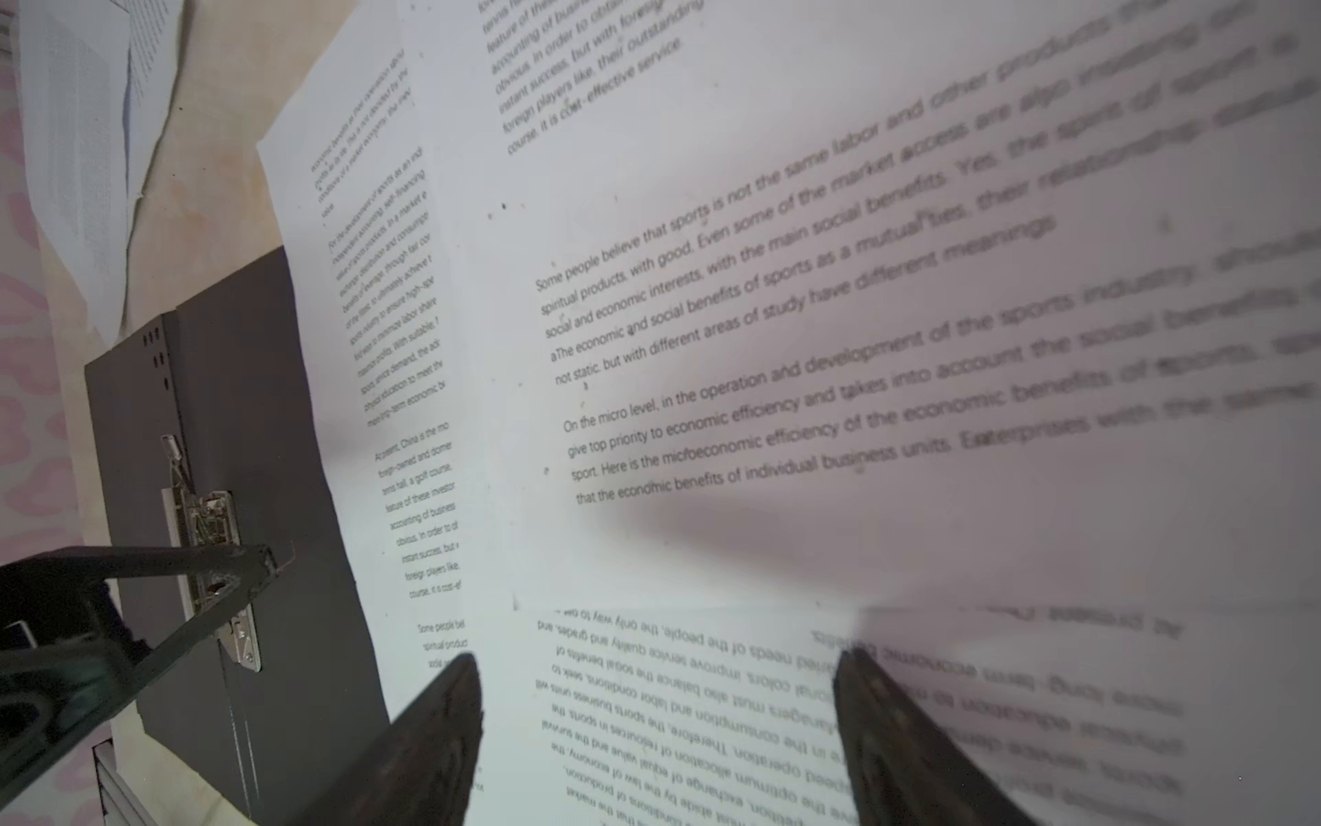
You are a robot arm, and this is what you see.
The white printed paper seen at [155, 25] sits 25.8 cm from the camera.
